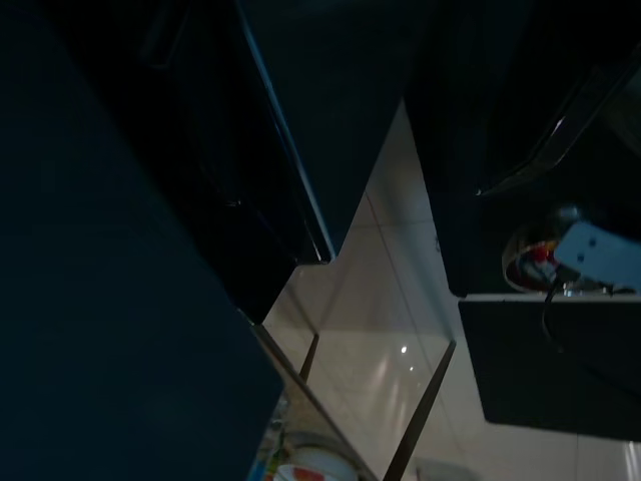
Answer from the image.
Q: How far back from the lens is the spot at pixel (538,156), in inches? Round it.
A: 3 in
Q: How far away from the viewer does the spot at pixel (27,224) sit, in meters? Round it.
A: 0.09 m
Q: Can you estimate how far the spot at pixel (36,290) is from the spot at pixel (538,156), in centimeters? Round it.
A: 12 cm
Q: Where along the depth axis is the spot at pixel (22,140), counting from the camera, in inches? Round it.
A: 4 in
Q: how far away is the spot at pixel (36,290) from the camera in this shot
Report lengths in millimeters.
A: 93 mm
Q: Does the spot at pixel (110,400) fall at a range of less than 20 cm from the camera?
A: yes
